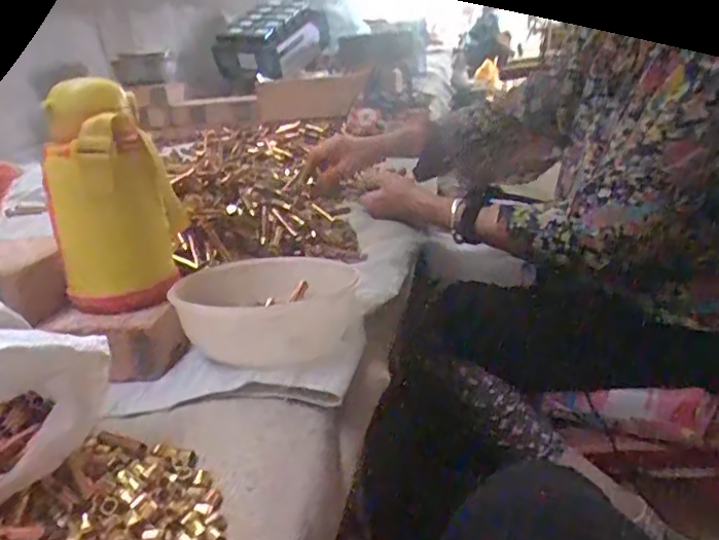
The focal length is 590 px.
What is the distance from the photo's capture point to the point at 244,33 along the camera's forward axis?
168.6 centimetres

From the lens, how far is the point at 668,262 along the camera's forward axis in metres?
0.695

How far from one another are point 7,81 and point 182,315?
101.7 centimetres

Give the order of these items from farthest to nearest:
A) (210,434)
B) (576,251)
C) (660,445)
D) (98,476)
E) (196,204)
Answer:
(660,445)
(576,251)
(196,204)
(210,434)
(98,476)

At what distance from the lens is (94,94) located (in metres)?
0.453

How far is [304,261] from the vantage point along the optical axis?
1.764 feet

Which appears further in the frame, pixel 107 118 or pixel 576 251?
pixel 576 251

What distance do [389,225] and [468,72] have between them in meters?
1.719

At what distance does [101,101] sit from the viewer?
454 mm

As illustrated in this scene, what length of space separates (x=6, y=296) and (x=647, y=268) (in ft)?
2.208

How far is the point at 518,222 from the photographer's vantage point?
2.297 feet

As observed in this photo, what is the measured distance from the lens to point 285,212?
0.725m

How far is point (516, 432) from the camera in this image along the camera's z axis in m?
0.819

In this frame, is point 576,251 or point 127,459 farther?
point 576,251

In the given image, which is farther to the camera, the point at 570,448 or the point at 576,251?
the point at 570,448

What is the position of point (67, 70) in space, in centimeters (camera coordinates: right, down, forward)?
(-61.1, -41.7, 122.4)

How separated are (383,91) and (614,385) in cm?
68.4

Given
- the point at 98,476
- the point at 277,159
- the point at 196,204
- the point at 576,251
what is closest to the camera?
the point at 98,476

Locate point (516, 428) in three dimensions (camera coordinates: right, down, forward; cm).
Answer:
(21.9, 22.1, 82.0)

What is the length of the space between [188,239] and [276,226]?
0.114 metres

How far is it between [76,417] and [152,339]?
10.1 centimetres

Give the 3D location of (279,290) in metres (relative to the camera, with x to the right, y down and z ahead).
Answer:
(-0.074, 0.019, 0.542)

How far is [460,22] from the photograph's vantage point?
7.705 feet
